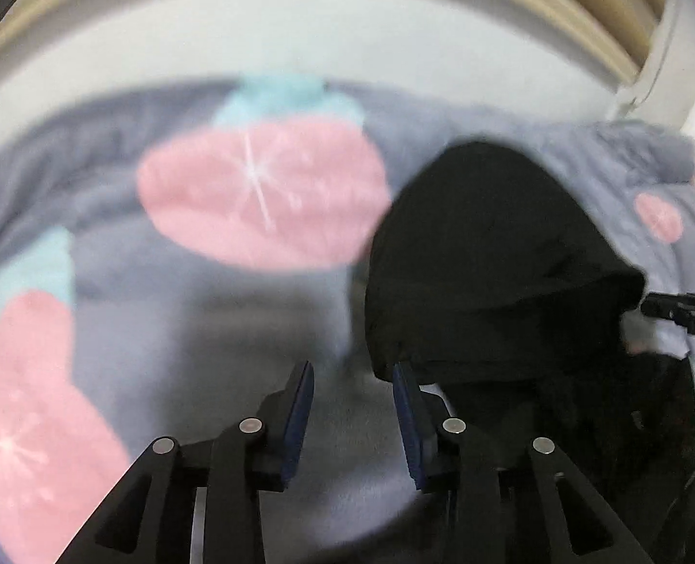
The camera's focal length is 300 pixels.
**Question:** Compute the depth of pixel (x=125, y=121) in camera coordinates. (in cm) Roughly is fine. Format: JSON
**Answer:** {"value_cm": 21}

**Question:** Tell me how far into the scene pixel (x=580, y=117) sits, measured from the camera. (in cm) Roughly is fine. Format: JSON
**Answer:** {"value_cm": 43}

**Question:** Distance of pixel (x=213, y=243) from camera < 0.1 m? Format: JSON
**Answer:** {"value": false}

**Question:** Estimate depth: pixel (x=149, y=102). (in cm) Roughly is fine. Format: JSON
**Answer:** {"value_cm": 22}

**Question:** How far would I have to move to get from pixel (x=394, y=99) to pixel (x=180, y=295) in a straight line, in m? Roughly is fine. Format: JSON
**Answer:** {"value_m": 0.31}

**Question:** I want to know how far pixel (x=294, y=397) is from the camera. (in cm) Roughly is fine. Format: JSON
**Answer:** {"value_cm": 9}

